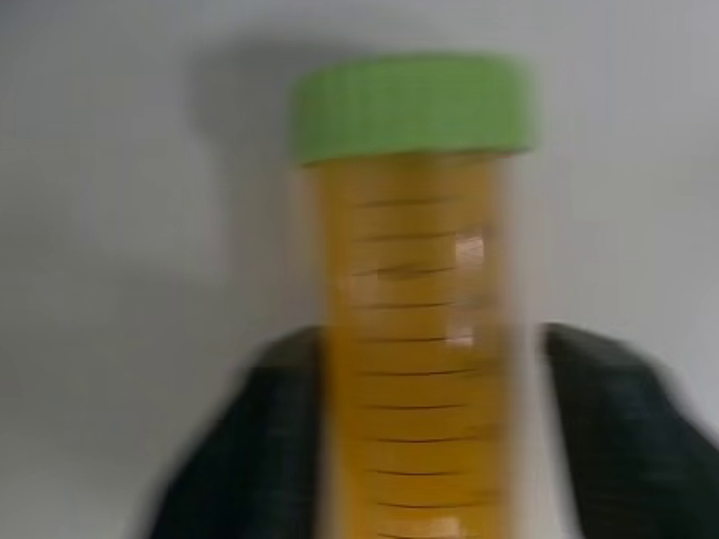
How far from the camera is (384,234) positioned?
0.087 metres

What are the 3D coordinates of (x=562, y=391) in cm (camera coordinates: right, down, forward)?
(2.9, 1.8, 9.3)

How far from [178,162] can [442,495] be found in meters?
0.066

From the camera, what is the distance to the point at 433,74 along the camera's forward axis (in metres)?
0.084

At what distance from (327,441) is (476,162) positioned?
1.85 inches

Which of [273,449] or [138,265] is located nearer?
[273,449]

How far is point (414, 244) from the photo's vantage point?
0.087 m

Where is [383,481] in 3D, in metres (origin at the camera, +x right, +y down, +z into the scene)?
(0.004, 0.032, 0.096)

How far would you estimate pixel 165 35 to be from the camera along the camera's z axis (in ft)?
0.340

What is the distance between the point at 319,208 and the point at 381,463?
3.9cm

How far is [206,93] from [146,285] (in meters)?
0.032

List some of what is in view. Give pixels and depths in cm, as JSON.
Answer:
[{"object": "green cap", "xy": [412, 106], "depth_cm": 8.4}, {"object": "yellow test tube", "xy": [419, 438], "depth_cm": 9.3}]

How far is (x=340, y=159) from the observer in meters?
0.088

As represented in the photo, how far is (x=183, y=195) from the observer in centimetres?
10.4

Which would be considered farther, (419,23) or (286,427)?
(419,23)

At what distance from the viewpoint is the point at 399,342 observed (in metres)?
0.092

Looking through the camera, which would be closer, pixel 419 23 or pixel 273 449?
pixel 273 449

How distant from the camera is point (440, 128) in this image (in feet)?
0.278
